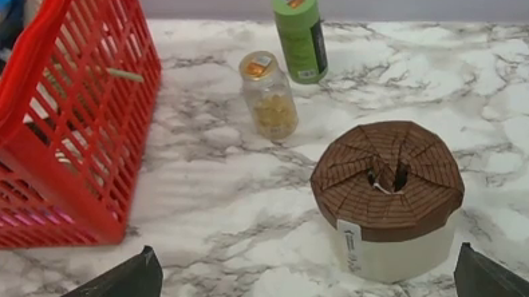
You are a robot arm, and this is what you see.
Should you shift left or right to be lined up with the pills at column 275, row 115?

Left for the pills at column 275, row 115.

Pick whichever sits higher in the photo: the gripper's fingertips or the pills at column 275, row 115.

The pills at column 275, row 115 is higher in the photo.

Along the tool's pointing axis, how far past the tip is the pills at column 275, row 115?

The pills at column 275, row 115 is 35.4 centimeters ahead.

